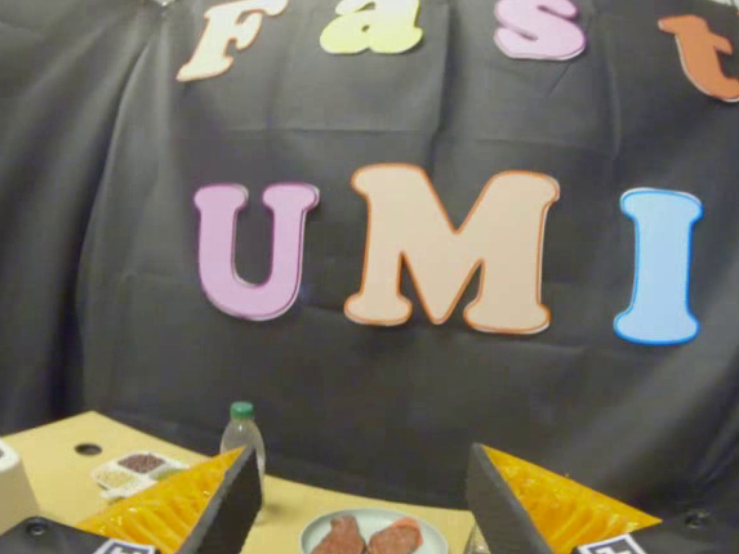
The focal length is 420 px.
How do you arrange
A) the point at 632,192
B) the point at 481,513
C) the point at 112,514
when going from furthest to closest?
the point at 632,192 → the point at 481,513 → the point at 112,514

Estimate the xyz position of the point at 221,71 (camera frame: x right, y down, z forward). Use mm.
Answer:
(-333, -530, 800)

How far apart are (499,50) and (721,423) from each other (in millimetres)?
886

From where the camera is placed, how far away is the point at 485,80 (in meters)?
0.651

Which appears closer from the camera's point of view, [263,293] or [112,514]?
[112,514]

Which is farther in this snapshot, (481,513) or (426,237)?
(426,237)

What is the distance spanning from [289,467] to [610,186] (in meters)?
0.836

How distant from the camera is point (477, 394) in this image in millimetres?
657

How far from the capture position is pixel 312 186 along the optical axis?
72.8 centimetres

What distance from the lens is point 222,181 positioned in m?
0.782

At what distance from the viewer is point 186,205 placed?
80.5 centimetres

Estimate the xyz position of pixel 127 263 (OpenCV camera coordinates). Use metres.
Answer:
(-0.552, -0.039, 0.850)

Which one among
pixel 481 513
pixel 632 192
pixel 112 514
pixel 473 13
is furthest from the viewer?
pixel 473 13

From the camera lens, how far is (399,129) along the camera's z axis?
2.254ft

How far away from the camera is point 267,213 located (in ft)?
2.484

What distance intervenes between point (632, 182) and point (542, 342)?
0.345 m

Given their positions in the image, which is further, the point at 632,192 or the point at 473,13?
the point at 473,13

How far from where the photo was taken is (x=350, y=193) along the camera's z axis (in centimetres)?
71.0

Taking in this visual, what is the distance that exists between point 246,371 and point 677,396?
2.601ft

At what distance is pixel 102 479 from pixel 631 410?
87.6cm

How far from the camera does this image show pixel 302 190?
73.0 cm

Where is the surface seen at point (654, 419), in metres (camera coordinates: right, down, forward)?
(0.486, 0.275, 0.561)

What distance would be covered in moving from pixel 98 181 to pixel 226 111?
39.8 cm
